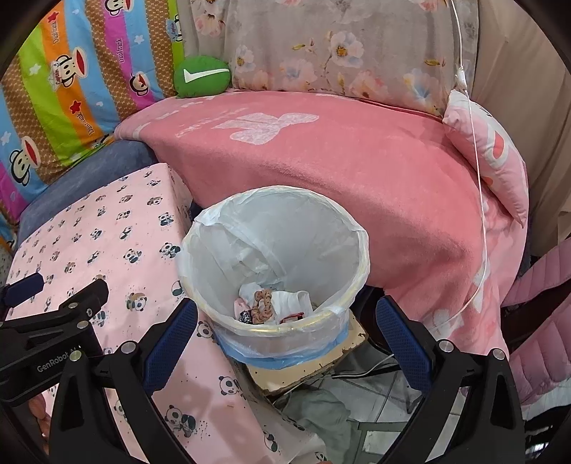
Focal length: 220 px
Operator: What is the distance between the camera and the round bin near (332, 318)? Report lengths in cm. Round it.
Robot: 21 centimetres
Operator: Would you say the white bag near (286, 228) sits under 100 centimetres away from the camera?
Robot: Yes
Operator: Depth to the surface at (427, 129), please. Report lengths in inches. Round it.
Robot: 21 inches
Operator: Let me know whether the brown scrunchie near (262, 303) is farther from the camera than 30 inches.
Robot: No
